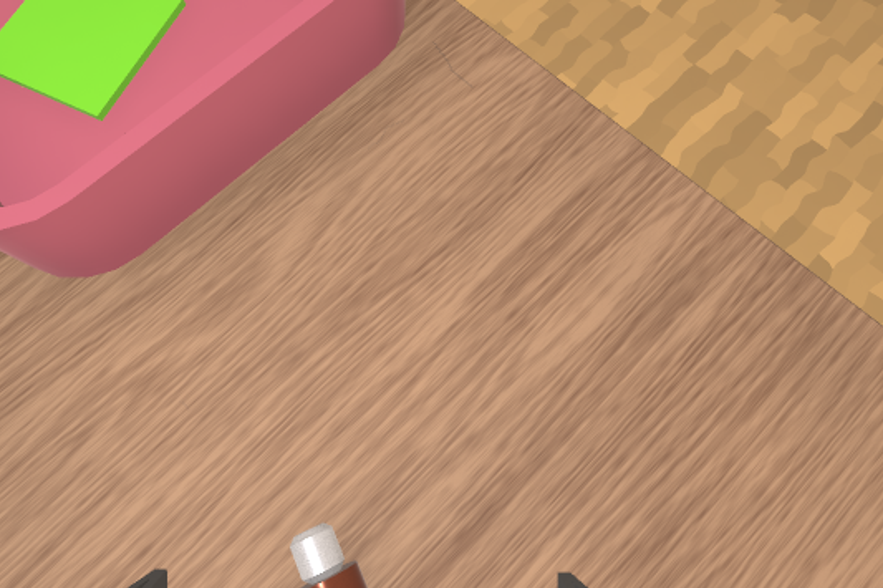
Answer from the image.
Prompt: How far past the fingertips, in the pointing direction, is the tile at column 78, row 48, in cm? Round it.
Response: About 10 centimetres.

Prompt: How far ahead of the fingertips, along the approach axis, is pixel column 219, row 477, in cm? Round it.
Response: Pixel column 219, row 477 is 5 centimetres ahead.

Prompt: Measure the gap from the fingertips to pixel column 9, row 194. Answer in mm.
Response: approx 196 millimetres

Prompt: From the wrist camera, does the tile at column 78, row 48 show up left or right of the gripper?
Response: The tile at column 78, row 48? left.

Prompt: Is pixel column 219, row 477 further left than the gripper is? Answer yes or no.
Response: Yes

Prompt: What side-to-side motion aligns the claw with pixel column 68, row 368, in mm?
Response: Best guess: 108 millimetres left.

